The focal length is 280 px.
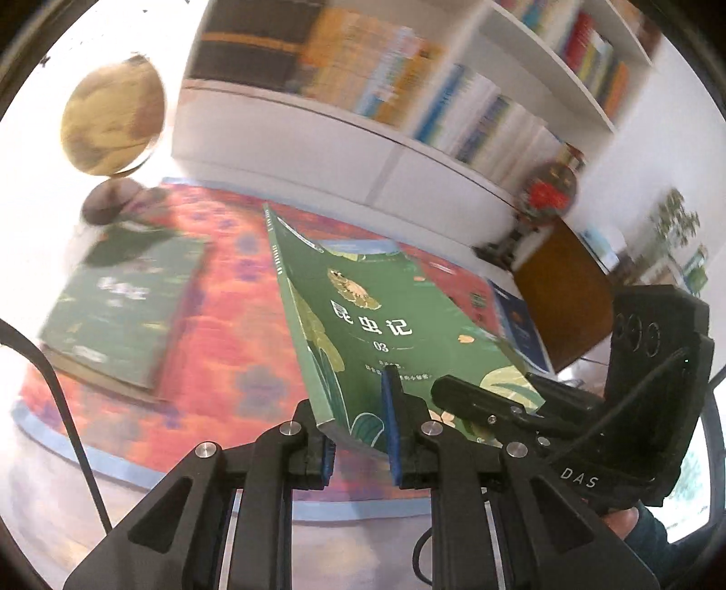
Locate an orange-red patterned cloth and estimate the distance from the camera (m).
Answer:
(218, 345), 0.270 m

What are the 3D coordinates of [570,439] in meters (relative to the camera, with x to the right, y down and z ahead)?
(0.110, 0.072, 0.102)

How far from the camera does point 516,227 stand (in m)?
0.65

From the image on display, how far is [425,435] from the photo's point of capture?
7.4 centimetres

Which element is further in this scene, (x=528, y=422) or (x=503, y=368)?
(x=503, y=368)

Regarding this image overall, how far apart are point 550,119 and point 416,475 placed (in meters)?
0.85

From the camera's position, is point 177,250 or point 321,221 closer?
point 177,250

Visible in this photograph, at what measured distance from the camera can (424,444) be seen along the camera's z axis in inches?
2.87

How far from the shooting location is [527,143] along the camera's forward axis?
1.716ft

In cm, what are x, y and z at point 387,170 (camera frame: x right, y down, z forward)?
(6.0, -28.7, 55.8)

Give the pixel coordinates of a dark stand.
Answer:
[111, 202]

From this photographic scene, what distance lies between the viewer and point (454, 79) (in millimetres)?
424

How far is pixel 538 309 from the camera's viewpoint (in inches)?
26.41

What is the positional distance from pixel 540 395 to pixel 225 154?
2.141ft

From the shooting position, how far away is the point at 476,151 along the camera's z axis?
0.56m

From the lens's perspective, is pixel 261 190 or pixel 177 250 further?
pixel 261 190

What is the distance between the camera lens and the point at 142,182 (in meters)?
0.37

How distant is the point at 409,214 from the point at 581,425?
1.959 ft

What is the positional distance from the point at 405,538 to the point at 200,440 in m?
0.23
